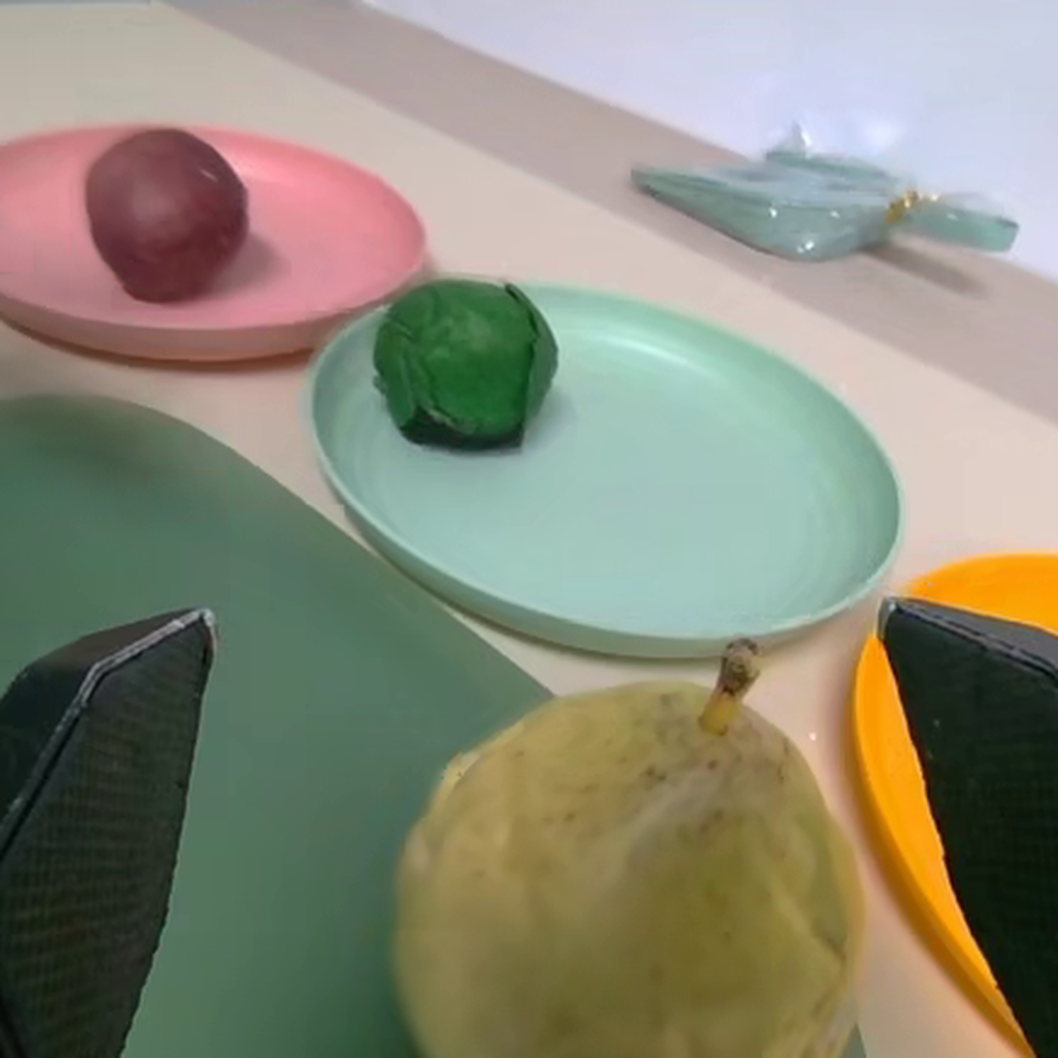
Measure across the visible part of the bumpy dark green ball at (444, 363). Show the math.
Actual size ≈ 5.9 cm
Opposite edges: (374, 363), (556, 363)
Size in the image = 556 − 374 = 182 px
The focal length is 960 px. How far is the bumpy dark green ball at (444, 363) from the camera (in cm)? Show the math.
Distance from the camera = focal length × actual size / size in the image = 960 × 5.9 / 182 = 31.1 cm
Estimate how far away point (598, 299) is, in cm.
38.1
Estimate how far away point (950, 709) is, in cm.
8.6
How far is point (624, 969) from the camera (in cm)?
12.4
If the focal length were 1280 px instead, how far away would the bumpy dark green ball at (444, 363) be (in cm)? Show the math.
Distance from the camera = focal length × actual size / size in the image = 1280 × 5.9 / 182 = 41.5 cm
